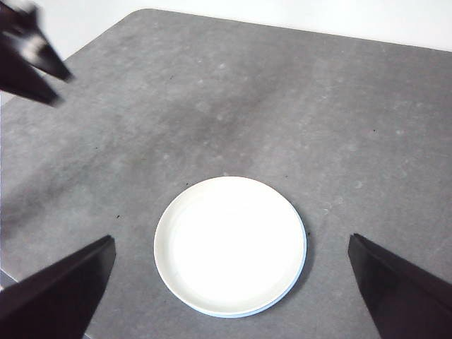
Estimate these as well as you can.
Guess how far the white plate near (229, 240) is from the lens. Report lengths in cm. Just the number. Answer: 45.7
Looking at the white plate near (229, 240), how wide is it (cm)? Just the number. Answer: 19.7
